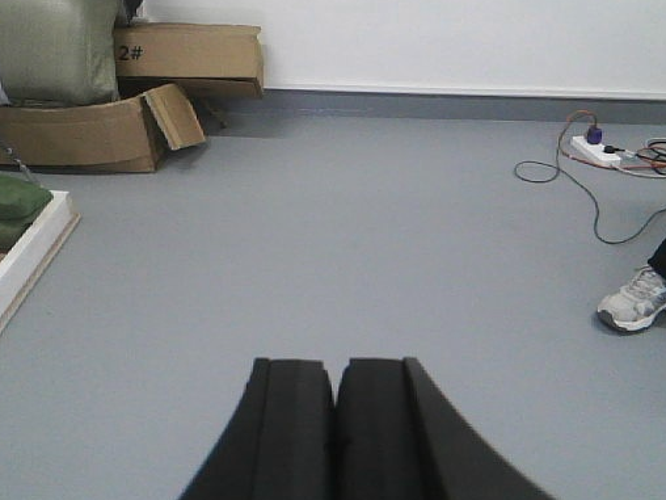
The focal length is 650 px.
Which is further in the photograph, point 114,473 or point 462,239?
point 462,239

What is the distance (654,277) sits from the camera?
1.57 metres

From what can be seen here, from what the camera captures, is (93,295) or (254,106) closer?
(93,295)

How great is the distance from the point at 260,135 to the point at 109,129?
595 mm

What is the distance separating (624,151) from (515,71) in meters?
0.51

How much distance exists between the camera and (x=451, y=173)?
7.318 ft

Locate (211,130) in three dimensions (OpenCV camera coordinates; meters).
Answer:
(-0.468, -0.461, 2.503)

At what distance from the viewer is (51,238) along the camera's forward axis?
70.01 inches

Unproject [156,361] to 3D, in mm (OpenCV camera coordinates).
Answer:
(-387, 245, 1442)

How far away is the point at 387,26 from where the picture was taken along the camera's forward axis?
7.999 feet

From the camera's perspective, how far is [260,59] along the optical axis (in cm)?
231.1

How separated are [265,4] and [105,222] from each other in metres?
1.05

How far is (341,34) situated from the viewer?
2463 mm

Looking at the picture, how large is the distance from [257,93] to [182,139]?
33.7cm

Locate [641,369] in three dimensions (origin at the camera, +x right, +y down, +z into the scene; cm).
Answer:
(68.3, 26.4, 145.6)

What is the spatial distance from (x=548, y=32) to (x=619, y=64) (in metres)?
0.32

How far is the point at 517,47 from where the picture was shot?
2.47 meters

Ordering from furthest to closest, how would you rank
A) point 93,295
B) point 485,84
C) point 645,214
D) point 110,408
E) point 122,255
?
point 485,84 > point 645,214 > point 122,255 > point 93,295 > point 110,408

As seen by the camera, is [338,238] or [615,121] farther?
[615,121]

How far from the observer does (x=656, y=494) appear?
1189 mm

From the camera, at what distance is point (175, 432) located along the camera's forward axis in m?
1.28

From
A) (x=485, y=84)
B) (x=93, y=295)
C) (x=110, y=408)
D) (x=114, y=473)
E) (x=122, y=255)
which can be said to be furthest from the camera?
(x=485, y=84)

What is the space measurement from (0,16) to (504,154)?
1.71 m
